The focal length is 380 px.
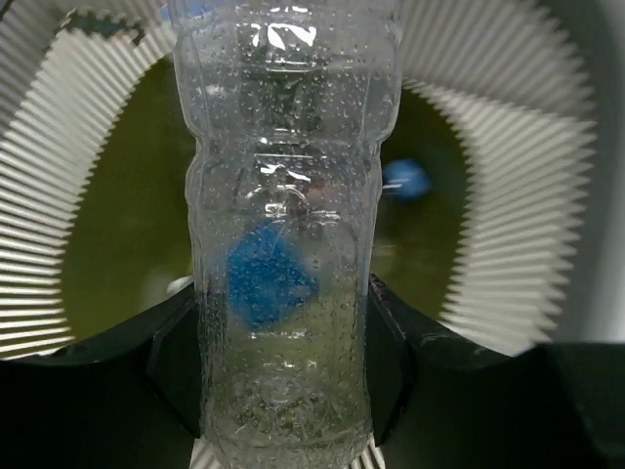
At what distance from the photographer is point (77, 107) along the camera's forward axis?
476 mm

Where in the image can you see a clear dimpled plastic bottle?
[283,147]

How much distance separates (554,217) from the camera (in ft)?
1.394

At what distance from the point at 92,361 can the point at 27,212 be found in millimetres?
480

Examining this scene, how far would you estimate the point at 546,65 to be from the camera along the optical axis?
407mm

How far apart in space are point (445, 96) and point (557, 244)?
21.5cm

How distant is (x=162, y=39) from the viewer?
0.495 m

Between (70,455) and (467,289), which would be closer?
(70,455)

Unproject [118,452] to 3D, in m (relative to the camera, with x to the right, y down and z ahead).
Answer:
(-0.035, 0.041, 0.072)

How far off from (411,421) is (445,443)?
0.041 feet

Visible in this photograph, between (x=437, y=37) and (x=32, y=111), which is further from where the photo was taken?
(x=32, y=111)

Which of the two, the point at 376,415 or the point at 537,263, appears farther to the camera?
the point at 537,263

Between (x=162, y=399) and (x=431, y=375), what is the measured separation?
0.061 metres

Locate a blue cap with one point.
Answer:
(405, 180)

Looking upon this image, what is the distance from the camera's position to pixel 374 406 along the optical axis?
4.41 inches

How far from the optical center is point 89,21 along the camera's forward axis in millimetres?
508

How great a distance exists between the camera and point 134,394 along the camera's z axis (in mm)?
74

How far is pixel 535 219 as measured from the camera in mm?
425

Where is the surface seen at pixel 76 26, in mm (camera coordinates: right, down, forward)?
(-306, -283, 507)
